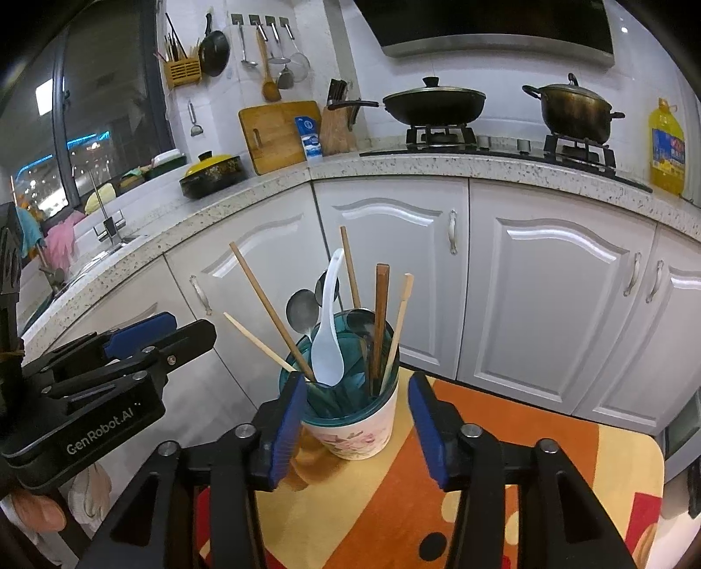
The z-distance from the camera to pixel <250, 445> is 7.5 cm.
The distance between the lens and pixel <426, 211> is 58.7 cm.
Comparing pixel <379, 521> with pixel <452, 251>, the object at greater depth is pixel <452, 251>.
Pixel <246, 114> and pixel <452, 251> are 84.2 cm apart.
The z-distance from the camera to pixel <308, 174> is 68.1 cm.
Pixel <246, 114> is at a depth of 72.2 cm.
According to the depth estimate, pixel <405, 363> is 98.7 cm from the camera.
